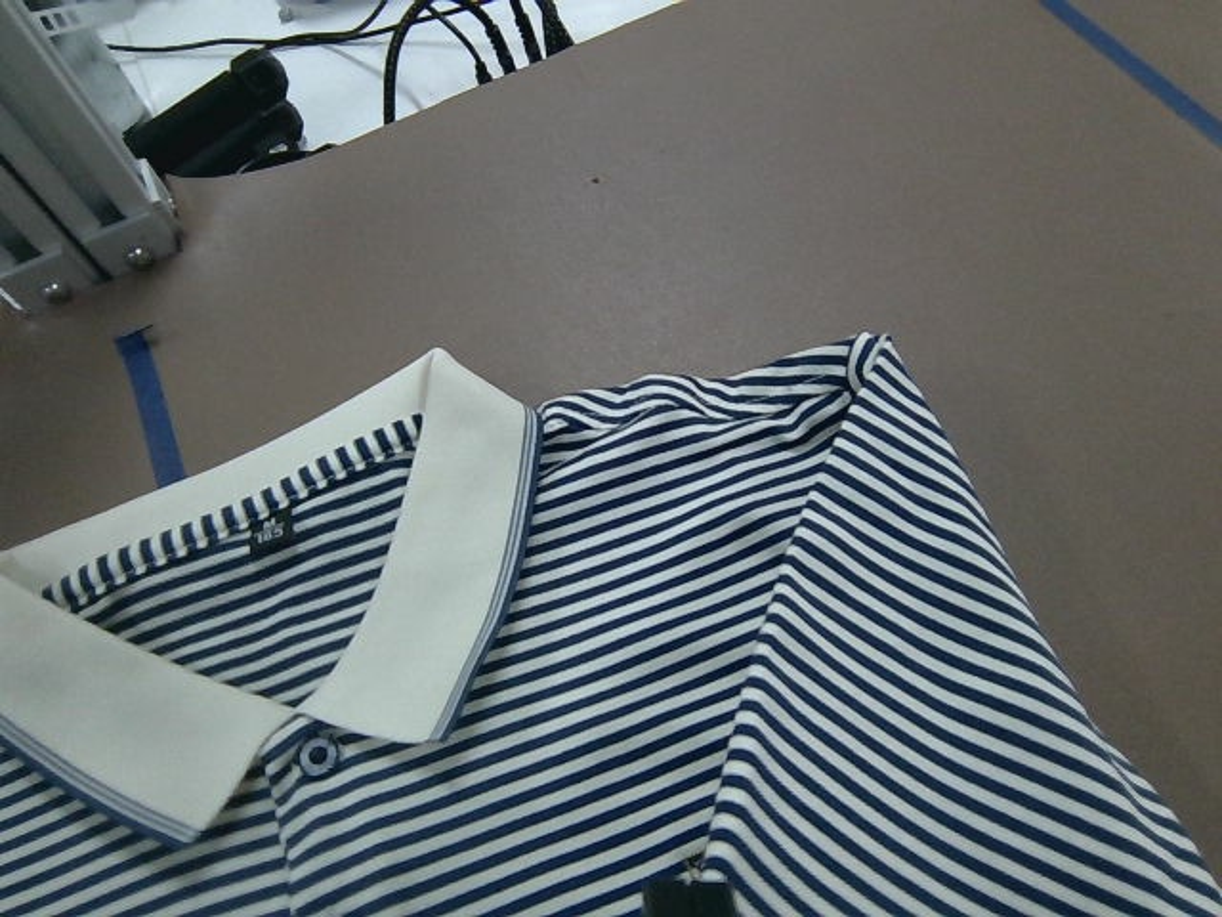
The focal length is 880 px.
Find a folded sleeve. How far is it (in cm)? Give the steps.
Pixel: (900, 631)
Endpoints: (711, 830), (1039, 632)
Size in the image = √((1039 − 711)² + (830 − 632)²) = 383 px
Physical size ≈ 9.4 cm
Distance from the camera = focal length × physical size / size in the image = 880 × 9.4 / 383 = 21.6 cm
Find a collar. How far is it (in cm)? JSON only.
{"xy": [421, 575], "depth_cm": 26.9}
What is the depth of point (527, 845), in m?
0.23
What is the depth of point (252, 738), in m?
0.25
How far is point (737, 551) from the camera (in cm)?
26.4
